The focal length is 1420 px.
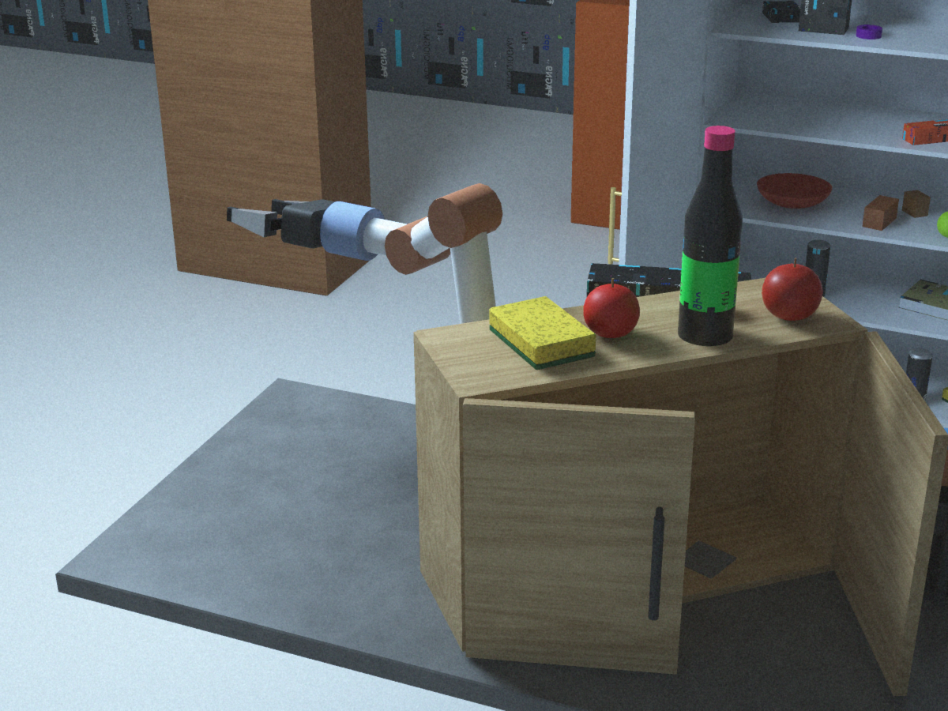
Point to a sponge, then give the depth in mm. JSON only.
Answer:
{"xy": [542, 332], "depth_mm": 1499}

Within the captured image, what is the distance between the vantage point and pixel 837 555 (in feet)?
5.529

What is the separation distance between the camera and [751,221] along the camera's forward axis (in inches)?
128.99

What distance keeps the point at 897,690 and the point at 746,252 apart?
223.9cm

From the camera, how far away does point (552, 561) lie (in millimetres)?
1486

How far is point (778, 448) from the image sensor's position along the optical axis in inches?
69.93

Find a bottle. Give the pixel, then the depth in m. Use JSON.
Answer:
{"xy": [711, 247], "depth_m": 1.477}

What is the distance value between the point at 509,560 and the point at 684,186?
1.874 metres

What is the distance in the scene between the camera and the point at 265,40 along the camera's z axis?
3.681 metres

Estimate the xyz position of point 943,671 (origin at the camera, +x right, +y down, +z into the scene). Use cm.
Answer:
(50.7, 34.1, 153.6)

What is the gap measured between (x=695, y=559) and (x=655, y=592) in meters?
0.274

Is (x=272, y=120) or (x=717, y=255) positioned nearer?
(x=717, y=255)

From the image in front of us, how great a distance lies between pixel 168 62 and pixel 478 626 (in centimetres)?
266.0

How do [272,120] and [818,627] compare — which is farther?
[272,120]

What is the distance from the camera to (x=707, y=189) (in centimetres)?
146.5

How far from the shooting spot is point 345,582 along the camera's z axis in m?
1.688

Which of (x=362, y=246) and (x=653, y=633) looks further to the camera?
(x=362, y=246)

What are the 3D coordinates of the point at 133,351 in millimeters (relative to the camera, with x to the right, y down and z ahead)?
(-875, -9, 3653)

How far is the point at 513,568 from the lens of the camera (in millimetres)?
1496
